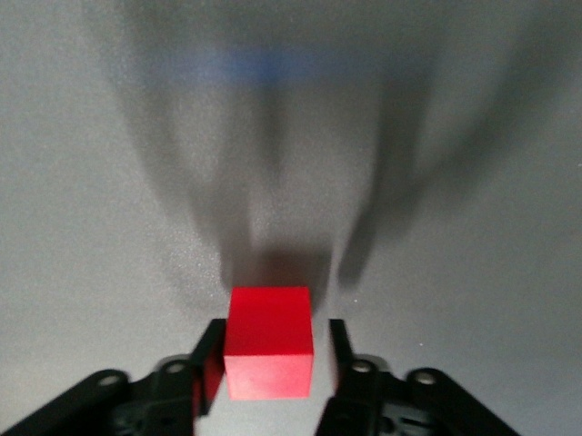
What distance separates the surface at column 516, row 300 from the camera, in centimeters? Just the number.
17.1
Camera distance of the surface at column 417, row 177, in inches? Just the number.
5.0
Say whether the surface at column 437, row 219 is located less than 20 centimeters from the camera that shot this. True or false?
True
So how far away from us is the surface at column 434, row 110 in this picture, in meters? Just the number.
0.112
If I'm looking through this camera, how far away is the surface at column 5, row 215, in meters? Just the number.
0.131
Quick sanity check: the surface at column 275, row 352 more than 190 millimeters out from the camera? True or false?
False
